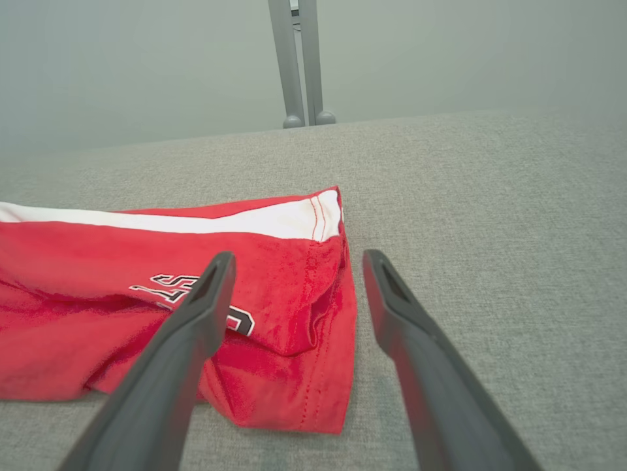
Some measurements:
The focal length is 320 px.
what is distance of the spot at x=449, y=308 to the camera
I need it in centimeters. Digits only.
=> 18.4
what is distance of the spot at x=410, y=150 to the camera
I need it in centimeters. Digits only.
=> 30.5
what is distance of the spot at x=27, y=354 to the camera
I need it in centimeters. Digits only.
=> 15.2
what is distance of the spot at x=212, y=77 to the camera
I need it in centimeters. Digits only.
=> 61.4
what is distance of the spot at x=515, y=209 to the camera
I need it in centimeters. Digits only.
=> 23.7
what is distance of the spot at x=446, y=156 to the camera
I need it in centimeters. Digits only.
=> 29.3
